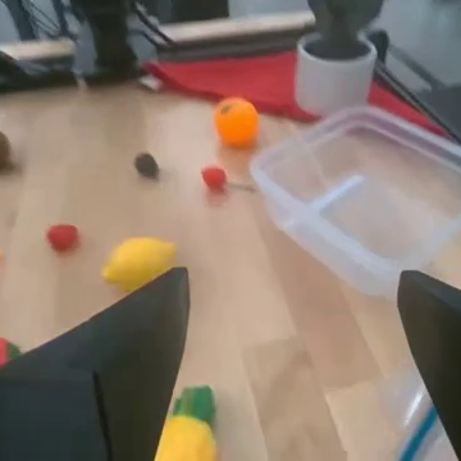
If the image is read out row by row starting from the top, is the yellow toy pineapple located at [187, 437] reached before the orange located at [236, 113]?
No.
Which side of centre, right or left, is the only one the container located at [375, 190] is present in?
Right.
Does the orange located at [236, 113] fail to be farther from the lens than the yellow toy pineapple?
No.
Would the lens need a shorter focus distance for the yellow toy pineapple than for the orange located at [236, 113]?
Yes.
